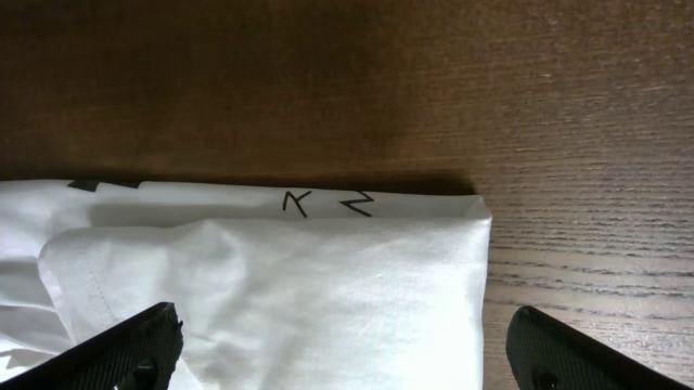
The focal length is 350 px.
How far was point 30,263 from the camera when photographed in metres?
0.21

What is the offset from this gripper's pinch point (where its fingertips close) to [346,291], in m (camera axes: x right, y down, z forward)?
(0.001, 0.006, 0.051)

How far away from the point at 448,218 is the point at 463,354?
59 millimetres

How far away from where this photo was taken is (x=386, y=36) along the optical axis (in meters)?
0.14

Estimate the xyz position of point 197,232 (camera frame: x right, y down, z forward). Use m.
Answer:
(-0.068, 0.018, 0.165)

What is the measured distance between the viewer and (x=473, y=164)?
5.76 inches

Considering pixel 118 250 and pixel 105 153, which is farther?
pixel 105 153

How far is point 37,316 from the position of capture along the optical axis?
20.8 cm

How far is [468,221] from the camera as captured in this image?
133mm

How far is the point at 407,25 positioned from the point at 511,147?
6.4cm

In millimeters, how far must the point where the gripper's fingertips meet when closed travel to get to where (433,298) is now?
57

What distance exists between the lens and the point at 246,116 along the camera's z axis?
16.5cm

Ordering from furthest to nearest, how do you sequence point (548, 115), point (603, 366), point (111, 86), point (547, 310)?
point (111, 86)
point (547, 310)
point (548, 115)
point (603, 366)

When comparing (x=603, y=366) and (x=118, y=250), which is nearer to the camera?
(x=603, y=366)

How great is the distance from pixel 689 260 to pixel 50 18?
30.9 centimetres

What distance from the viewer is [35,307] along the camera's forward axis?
20.6cm

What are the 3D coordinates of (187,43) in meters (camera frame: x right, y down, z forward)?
(-0.073, -0.070, 0.162)

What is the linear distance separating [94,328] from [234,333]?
83 mm

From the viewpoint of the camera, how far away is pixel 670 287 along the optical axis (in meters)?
0.14

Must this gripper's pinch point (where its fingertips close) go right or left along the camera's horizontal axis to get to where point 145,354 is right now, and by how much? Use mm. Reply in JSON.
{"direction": "left", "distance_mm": 45}

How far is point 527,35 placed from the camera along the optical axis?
0.420 feet

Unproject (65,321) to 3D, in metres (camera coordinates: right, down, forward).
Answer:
(-0.151, 0.069, 0.190)

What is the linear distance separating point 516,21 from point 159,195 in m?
0.18

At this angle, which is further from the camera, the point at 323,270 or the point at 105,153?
the point at 105,153

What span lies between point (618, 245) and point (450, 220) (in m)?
0.07

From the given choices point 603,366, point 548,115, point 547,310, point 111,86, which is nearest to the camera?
point 603,366

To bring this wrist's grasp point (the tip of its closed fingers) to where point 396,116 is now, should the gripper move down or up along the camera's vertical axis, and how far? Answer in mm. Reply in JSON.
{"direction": "up", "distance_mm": 67}
